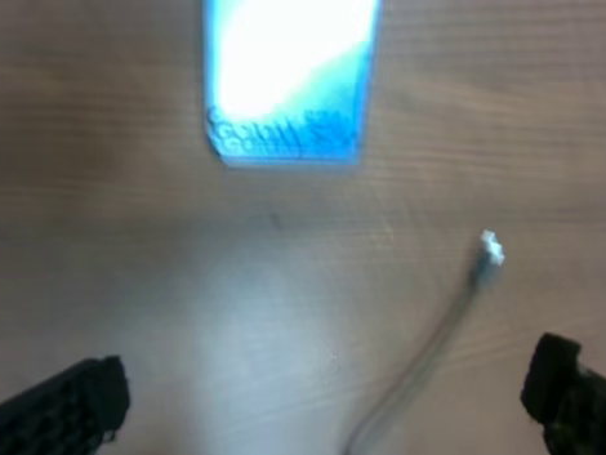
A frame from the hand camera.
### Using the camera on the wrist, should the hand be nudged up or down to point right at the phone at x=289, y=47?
Up

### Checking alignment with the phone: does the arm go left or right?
Left

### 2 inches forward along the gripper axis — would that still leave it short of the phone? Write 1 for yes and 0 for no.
1

